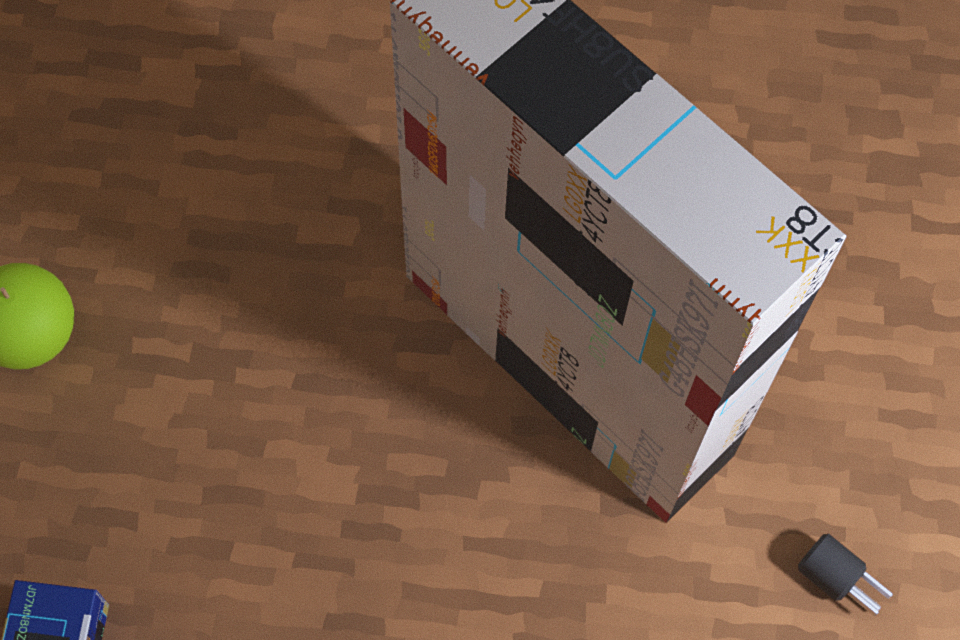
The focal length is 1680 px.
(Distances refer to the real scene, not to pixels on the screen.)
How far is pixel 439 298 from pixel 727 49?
0.254m

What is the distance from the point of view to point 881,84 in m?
1.052

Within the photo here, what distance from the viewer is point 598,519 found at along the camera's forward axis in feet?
3.090

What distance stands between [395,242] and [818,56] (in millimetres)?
295

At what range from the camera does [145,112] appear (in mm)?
1036

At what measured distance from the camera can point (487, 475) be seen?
951 mm

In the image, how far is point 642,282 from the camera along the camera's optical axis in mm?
726

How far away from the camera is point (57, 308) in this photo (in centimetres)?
93.8

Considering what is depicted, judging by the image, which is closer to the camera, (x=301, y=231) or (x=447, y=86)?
(x=447, y=86)

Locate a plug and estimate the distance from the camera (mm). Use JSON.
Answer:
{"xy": [839, 572], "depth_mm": 903}

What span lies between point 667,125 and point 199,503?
38.3cm

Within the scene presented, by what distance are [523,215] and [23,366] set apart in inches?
13.01

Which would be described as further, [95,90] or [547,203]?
[95,90]

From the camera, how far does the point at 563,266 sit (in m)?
0.785

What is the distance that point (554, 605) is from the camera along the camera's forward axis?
0.923 m

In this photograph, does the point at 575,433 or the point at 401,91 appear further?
the point at 575,433

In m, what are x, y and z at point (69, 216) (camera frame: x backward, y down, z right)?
(-1.008, -0.062, -0.247)

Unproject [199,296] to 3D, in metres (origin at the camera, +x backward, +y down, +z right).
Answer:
(-0.990, -0.014, -0.165)
